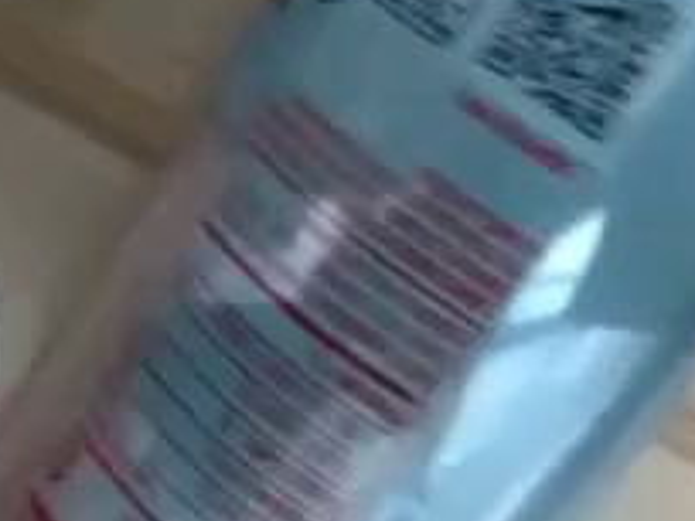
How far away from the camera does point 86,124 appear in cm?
16.1

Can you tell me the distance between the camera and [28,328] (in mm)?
173

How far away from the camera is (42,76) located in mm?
158

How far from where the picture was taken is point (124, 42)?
0.16 metres

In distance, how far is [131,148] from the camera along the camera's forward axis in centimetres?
16.3

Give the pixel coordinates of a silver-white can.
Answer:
(441, 291)

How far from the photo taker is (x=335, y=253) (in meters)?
0.10
